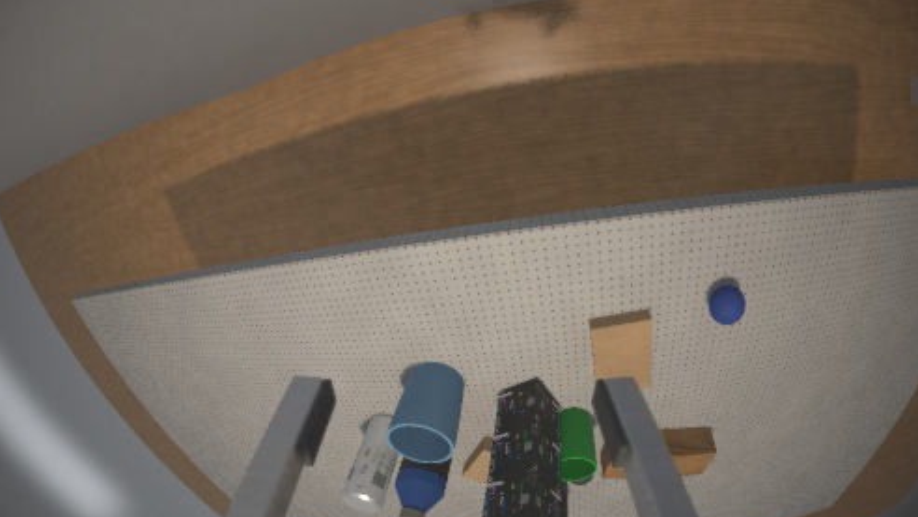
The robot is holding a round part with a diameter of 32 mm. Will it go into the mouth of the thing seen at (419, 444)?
Yep.

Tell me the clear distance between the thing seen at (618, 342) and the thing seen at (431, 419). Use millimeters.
151 mm.

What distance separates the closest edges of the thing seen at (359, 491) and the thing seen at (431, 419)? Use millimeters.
46 mm.

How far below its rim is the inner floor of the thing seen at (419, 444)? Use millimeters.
90 mm.

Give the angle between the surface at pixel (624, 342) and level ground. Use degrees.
0°.

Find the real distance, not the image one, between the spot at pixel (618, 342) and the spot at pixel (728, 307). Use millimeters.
117 mm.

